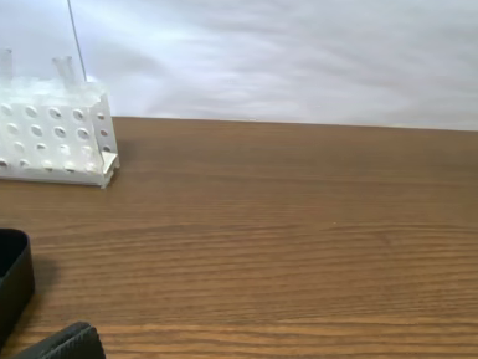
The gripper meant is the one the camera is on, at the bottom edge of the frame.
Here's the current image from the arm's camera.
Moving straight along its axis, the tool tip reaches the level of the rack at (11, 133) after 29.0 cm.
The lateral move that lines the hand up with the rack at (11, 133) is 30.1 cm to the left.
